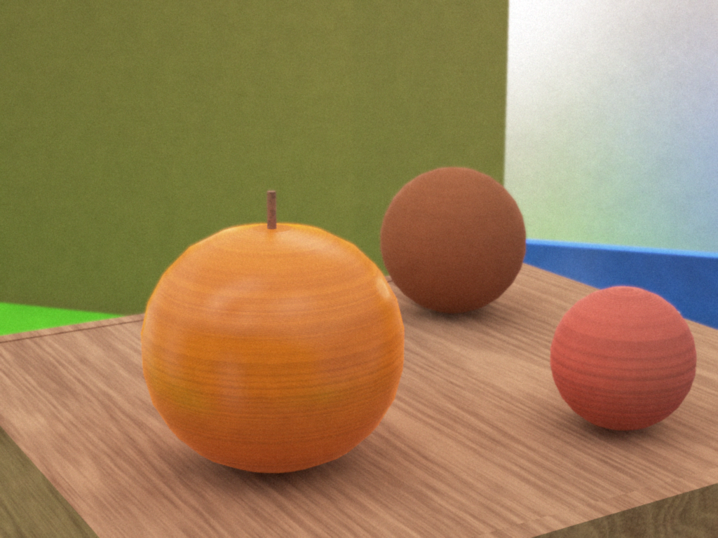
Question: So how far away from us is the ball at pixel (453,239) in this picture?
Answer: 0.47 meters

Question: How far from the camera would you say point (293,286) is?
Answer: 0.32 meters

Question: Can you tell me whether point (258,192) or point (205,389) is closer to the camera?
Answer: Point (205,389)

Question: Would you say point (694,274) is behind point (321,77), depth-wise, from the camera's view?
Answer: No

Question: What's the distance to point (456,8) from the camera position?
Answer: 4.07 meters

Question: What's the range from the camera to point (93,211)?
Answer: 4.67 meters

